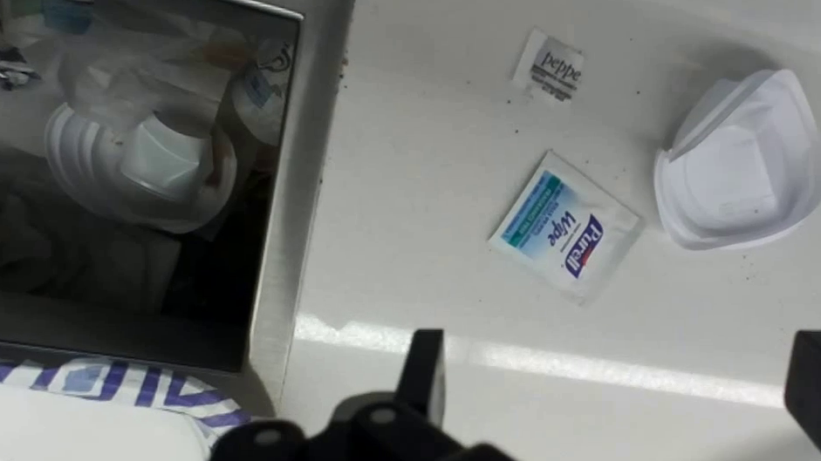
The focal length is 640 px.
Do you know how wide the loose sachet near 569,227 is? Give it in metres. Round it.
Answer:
0.06
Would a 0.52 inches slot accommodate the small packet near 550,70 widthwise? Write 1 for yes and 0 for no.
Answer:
0
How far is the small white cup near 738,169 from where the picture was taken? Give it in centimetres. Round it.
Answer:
30
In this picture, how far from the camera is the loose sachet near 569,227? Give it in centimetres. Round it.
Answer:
30
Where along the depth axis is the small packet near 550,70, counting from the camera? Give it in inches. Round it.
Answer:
11
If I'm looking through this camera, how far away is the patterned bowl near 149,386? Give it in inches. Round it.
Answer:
9
